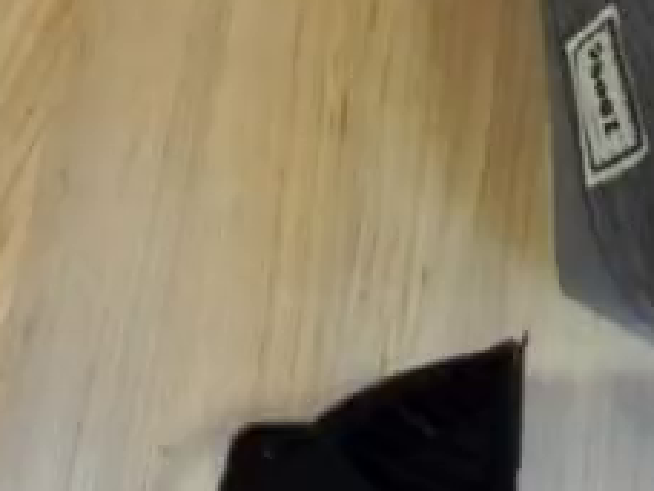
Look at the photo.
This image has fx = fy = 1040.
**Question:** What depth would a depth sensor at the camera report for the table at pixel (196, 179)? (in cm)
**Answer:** around 30.6 cm

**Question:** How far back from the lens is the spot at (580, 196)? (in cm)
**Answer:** around 25.0 cm

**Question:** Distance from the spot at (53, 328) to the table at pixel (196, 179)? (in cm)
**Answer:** around 5.7 cm

